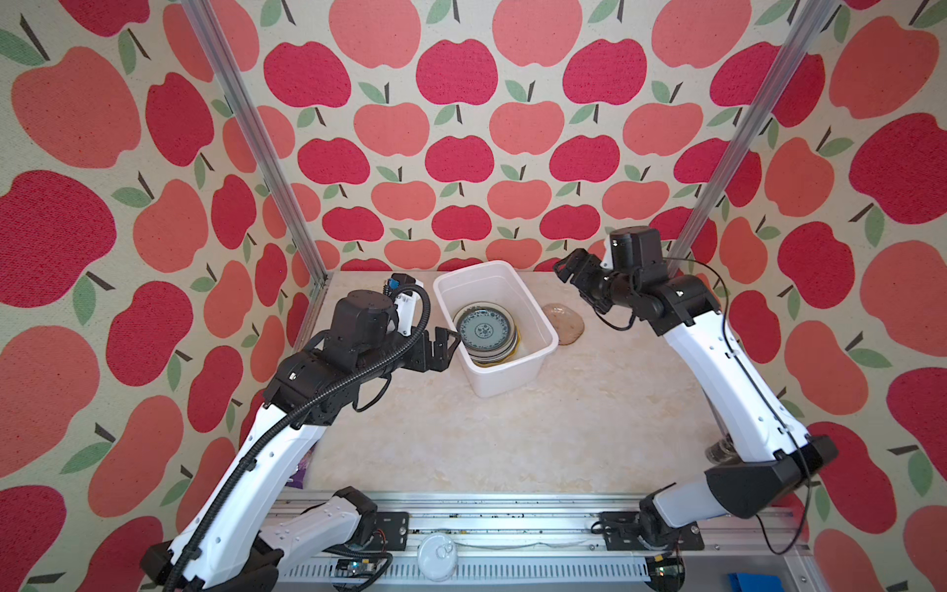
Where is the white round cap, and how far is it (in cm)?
(437, 552), 68.2 cm
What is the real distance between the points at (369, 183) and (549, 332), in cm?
64.6
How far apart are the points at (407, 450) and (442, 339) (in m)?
0.445
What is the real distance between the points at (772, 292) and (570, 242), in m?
0.546
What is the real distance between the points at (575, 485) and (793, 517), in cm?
46.3
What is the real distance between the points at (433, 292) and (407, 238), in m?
0.299
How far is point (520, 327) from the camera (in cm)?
105.6
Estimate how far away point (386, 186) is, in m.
1.022
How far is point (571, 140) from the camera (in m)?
0.943
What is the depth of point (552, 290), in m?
1.202
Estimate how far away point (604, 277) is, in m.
0.607
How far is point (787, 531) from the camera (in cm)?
77.7
